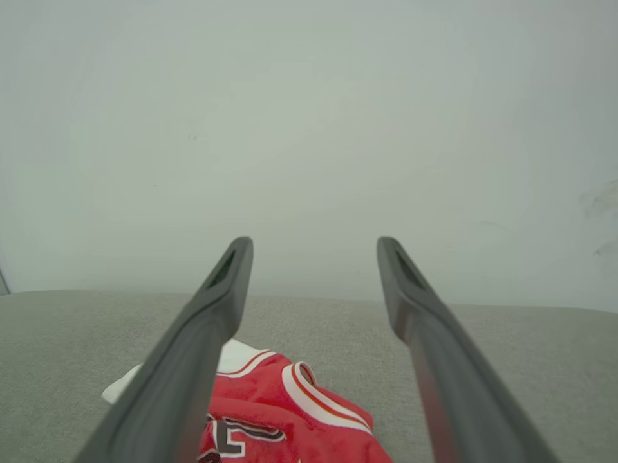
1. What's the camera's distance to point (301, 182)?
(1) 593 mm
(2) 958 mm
1
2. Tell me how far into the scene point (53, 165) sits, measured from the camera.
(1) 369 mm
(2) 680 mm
2
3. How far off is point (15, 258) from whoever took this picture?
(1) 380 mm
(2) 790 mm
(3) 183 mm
2
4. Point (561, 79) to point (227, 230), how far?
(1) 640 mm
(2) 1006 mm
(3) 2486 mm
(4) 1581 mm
1
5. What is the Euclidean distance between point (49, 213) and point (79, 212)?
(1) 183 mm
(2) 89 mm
2
